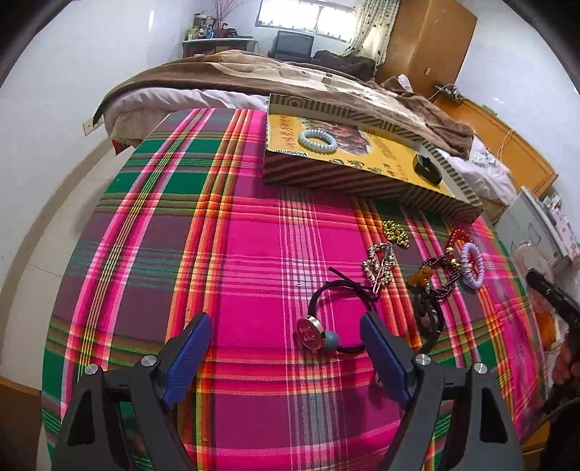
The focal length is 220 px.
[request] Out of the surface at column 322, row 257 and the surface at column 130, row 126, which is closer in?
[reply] The surface at column 322, row 257.
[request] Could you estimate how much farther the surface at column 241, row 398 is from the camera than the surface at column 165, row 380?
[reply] 1.4 inches.
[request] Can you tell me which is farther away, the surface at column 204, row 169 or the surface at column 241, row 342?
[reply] The surface at column 204, row 169.
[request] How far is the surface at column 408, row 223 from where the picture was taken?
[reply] 8.5 inches.
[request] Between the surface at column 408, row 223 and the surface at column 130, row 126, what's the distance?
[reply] 30.0 inches.
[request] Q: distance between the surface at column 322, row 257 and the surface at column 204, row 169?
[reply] 5.8 inches.
